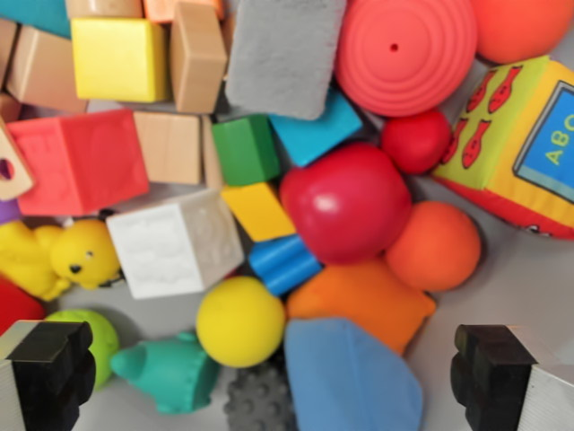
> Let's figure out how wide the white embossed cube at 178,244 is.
7.6 centimetres
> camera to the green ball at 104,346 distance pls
32.1 centimetres
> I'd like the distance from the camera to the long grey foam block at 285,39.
22.9 centimetres
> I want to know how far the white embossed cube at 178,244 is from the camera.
27.1 centimetres
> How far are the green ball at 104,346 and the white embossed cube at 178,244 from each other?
10.9 centimetres
